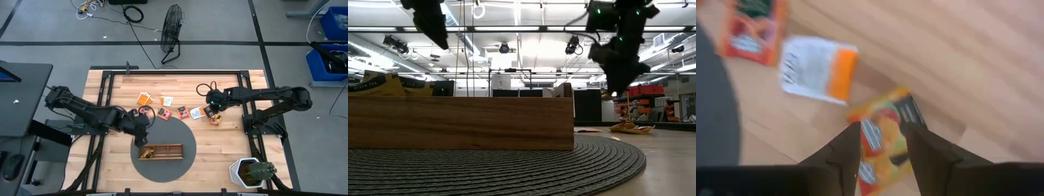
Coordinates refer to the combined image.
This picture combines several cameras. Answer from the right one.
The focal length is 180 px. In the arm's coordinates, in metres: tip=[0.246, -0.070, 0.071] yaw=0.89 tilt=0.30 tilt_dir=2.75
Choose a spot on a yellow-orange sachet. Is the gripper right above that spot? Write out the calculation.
Yellow-orange sachet: at (885, 135)
Going straight down, the gripper lands at: (884, 111)
Offset right in the image ≈ 0.002 m
Offset up in the image ≈ -0.024 m
Image right, in the arm's axes = (cos(yaw), sin(yaw)) = (cos(0.89), sin(0.89)) = (0.629, 0.777)
Image up, in the arm's axes = (-sin(yaw), cos(yaw)) = (-0.777, 0.629)
Move = offset right × image right + offset up × image up = 0.002 × (0.629, 0.777) + (-0.024) × (-0.777, 0.629) = (0.020, -0.014) m
Target = tip + move = (0.246, -0.070) + (0.020, -0.014) = (0.266, -0.084) m
Length of the move = √(0.020² + (-0.014)²) = 0.024 m
Lined up (within 0.02 m)? 0.024 ≥ 0.02, so no
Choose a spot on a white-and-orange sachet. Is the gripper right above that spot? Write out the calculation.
White-and-orange sachet: at (818, 68)
Going straight down, the gripper lands at: (884, 111)
Offset right in the image ≈ -0.072 m
Offset up in the image ≈ 0.046 m
Image right, in the arm's axes = (cos(yaw), sin(yaw)) = (cos(0.89), sin(0.89)) = (0.629, 0.777)
Image up, in the arm's axes = (-sin(yaw), cos(yaw)) = (-0.777, 0.629)
Move = offset right × image right + offset up × image up = -0.072 × (0.629, 0.777) + 0.046 × (-0.777, 0.629) = (-0.081, -0.027) m
Target = tip + move = (0.246, -0.070) + (-0.081, -0.027) = (0.165, -0.097) m
Length of the move = √((-0.081)² + (-0.027)²) = 0.085 m
Lined up (within 0.02 m)? 0.085 ≥ 0.02, so no
